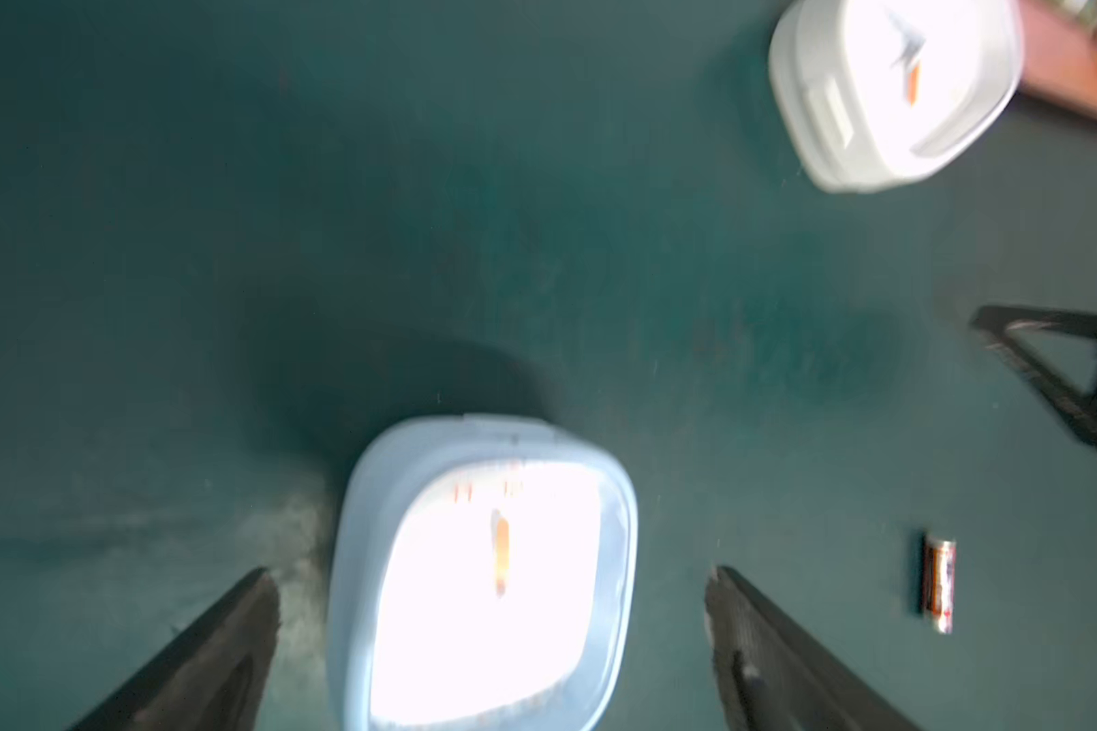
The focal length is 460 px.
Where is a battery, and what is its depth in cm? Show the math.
Pixel: (939, 550)
Edge pixels: (935, 629), (940, 538)
Span in pixels = sqrt((940 - 935)**2 + (629 - 538)**2) = 91 px
True span ~ 5.1 cm
Distance = focal length * true span / span in pixels = 460 * 5.1 / 91 = 25.8 cm
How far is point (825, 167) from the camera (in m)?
0.21
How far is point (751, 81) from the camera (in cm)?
20.3
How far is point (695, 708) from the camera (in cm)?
20.5
